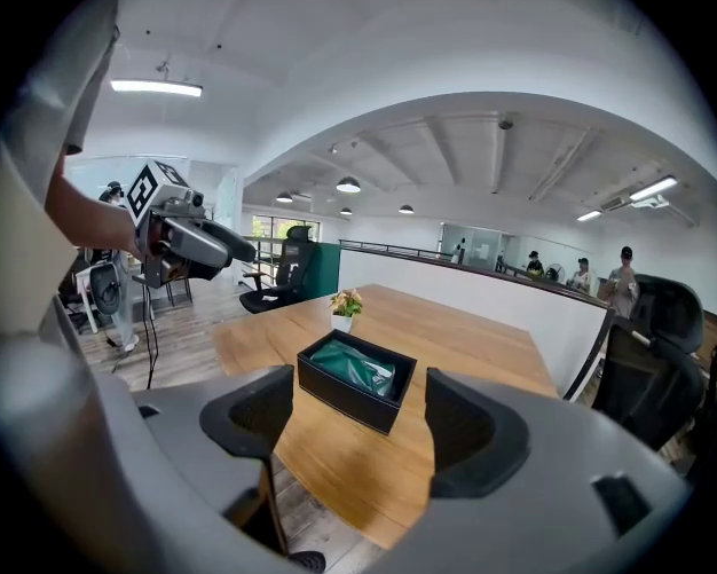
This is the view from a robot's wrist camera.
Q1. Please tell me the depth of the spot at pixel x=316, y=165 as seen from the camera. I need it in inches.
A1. 165.3 in

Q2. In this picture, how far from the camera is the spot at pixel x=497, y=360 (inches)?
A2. 18.3 in

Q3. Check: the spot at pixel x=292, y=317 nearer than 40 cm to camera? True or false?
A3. False

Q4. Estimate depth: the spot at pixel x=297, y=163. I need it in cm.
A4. 402.8 cm

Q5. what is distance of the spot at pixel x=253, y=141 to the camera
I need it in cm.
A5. 230.5 cm

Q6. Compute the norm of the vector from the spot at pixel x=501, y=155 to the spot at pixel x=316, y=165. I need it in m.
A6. 4.647 m

